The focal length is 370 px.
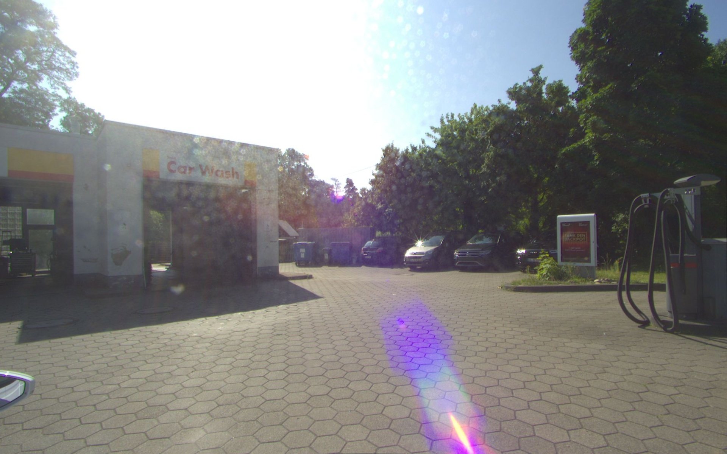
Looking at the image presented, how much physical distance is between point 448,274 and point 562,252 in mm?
5015

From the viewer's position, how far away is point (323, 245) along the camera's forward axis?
77.5ft

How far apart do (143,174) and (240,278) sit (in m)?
4.35

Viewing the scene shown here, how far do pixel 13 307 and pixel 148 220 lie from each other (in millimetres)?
4687

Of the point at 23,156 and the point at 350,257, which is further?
the point at 350,257

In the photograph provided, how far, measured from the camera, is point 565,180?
14.6 meters

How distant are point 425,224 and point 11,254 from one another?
73.0 ft

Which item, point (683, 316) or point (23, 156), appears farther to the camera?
point (23, 156)

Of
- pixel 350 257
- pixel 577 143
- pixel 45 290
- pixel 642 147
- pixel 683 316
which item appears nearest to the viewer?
pixel 683 316

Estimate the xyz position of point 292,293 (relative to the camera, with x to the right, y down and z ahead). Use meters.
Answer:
(-1.82, 1.45, 9.50)

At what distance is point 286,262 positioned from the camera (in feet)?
82.5

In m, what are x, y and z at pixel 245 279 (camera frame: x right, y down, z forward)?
(-3.98, 1.45, 12.47)

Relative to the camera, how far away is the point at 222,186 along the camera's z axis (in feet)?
41.7

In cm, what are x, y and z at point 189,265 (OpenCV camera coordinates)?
(-961, 168, 2050)

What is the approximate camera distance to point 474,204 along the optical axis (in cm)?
2022

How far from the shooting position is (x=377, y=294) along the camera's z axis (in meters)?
9.17

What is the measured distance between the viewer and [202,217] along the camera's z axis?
1888cm

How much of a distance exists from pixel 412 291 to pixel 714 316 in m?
5.77

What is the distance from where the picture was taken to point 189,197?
45.5ft

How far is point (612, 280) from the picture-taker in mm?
9852

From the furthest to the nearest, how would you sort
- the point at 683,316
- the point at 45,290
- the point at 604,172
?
the point at 604,172 → the point at 45,290 → the point at 683,316

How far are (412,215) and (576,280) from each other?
43.0 feet

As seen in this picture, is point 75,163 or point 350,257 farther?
point 350,257
